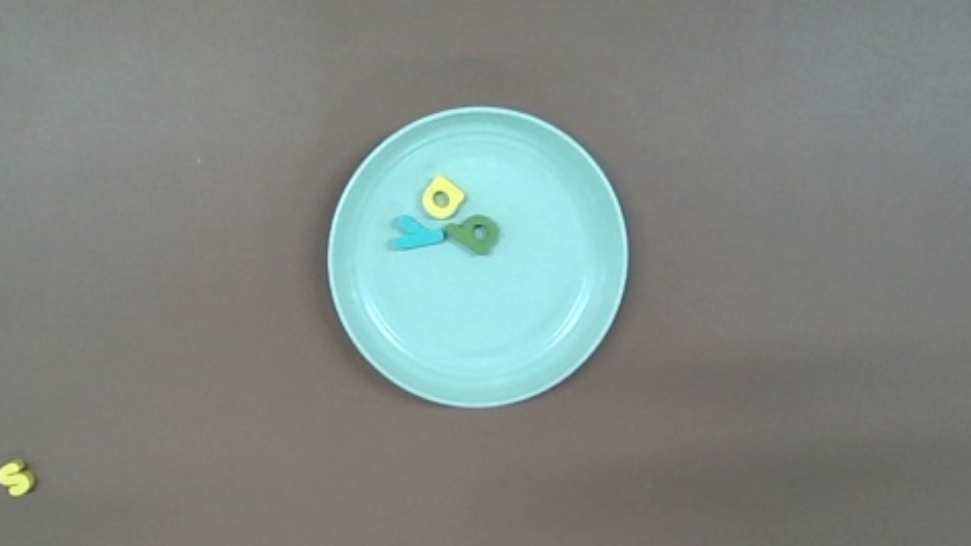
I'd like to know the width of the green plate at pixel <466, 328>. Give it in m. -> I'd estimate 0.198 m.
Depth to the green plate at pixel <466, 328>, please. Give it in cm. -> 56.2 cm.
